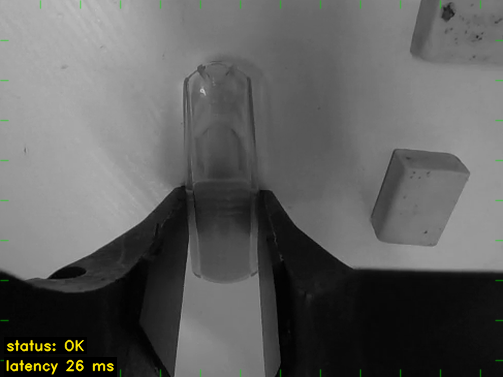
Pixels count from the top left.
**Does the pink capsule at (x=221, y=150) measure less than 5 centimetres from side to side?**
Yes

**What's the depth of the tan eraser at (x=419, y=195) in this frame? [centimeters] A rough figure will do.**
Around 13 centimetres

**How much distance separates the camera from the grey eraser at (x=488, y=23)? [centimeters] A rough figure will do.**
Around 11 centimetres

